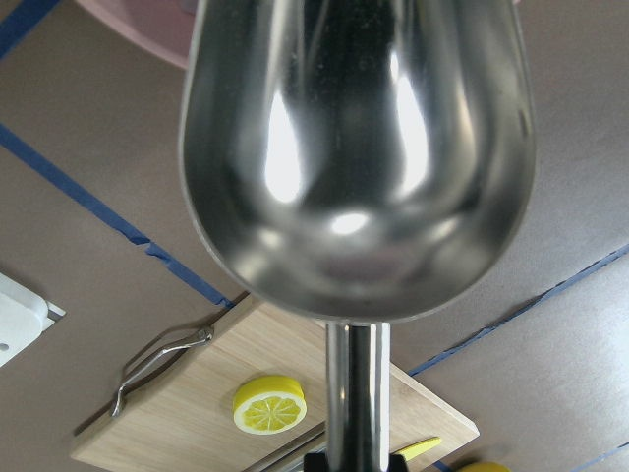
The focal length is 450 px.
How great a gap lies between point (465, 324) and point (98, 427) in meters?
0.32

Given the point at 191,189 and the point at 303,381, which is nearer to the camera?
the point at 191,189

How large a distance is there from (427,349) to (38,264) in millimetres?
316

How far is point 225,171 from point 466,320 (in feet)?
1.10

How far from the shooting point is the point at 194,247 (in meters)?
0.30

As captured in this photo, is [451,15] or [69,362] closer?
[451,15]

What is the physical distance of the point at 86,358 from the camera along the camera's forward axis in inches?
13.40

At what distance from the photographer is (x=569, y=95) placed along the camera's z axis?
0.955ft

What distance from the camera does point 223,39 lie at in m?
0.12

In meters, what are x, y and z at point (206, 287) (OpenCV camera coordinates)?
(-0.078, 0.038, 0.324)

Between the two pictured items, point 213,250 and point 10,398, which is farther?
point 10,398

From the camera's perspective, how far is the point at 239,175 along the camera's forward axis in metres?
0.12

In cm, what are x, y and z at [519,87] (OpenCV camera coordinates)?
(5.8, -4.2, 12.9)

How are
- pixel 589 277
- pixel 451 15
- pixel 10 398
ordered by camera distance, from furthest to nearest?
pixel 589 277
pixel 10 398
pixel 451 15

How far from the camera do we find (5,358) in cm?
30.8

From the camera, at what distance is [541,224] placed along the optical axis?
0.35 meters

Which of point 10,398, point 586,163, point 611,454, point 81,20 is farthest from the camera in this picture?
point 611,454

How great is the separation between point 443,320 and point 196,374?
0.21 metres

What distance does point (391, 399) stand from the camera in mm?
420

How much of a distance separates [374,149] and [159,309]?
0.840ft

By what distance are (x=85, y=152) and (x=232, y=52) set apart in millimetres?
174

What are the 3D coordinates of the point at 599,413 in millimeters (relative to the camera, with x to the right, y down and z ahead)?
(347, 219, 554)

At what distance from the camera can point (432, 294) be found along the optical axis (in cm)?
12.3
